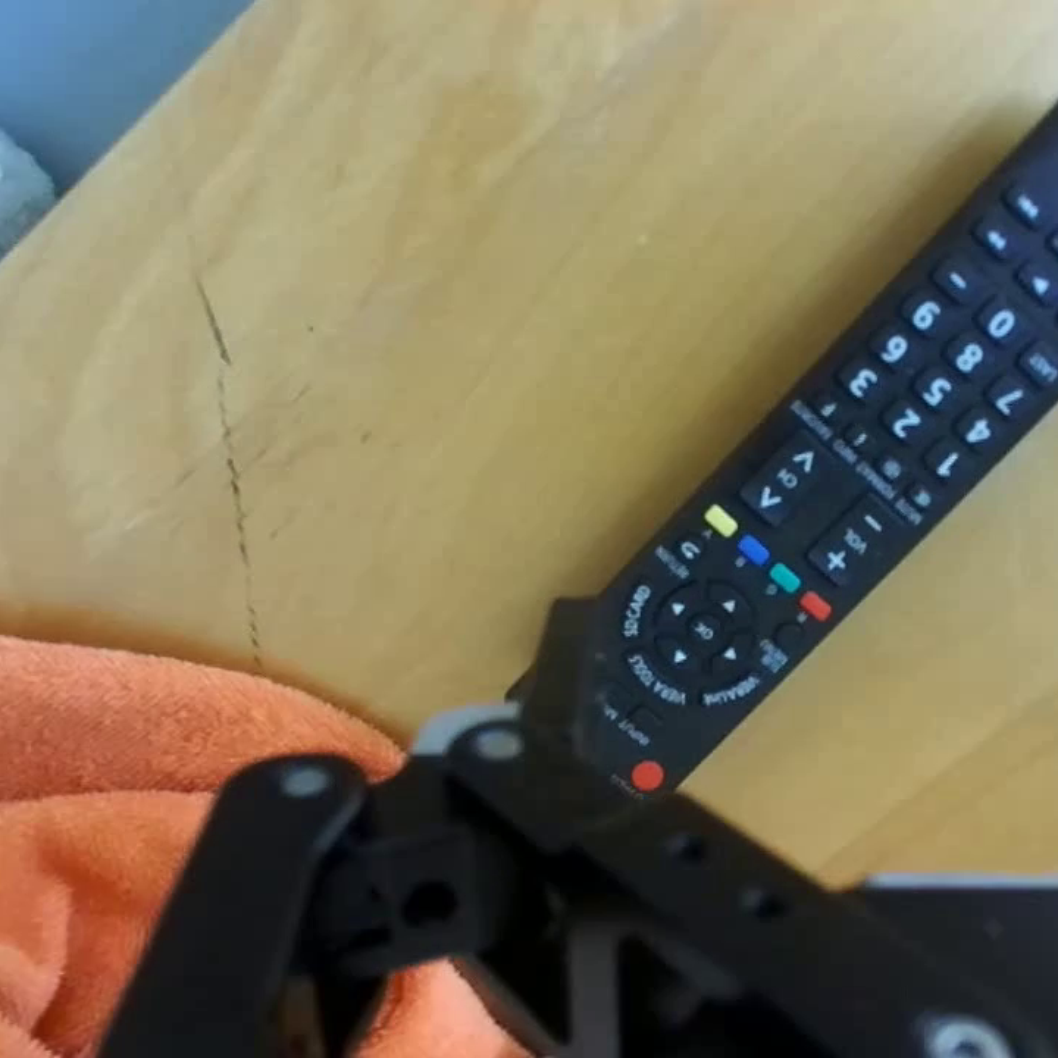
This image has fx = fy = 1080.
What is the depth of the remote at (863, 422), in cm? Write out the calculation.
Actual span ~ 4.9 cm
Endpoints: (808, 371), (955, 507)
Apparent span = sqrt((955 - 808)**2 + (507 - 371)**2) = 200 px
Distance = focal length * actual span / apparent span = 1080 * 4.9 / 200 = 26.5 cm
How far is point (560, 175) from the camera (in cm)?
26.6
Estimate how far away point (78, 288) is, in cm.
27.0
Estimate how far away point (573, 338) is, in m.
0.277
